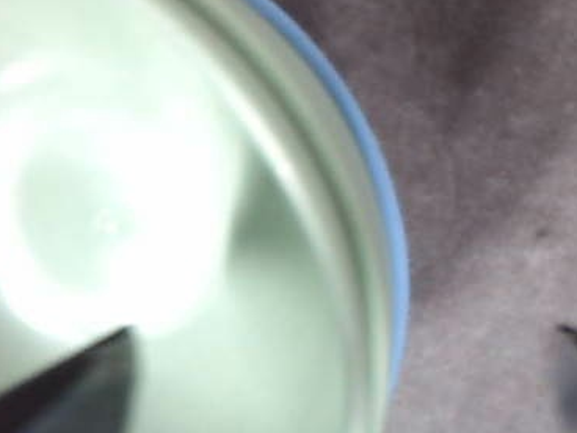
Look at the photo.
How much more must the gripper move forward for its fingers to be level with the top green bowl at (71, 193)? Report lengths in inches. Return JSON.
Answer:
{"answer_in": 1.8}
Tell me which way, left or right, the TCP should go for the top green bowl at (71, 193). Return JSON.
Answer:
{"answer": "left"}
